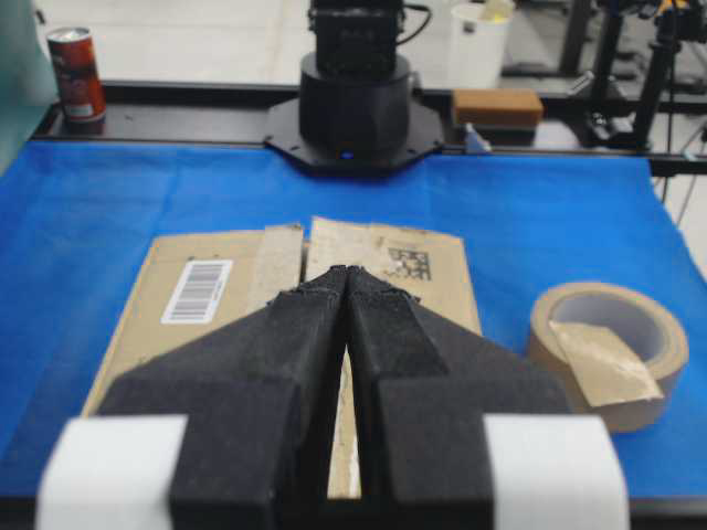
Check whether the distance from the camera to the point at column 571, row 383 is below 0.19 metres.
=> no
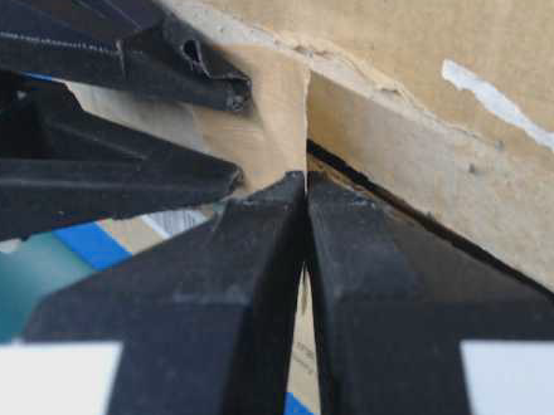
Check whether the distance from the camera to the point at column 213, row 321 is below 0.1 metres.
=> yes
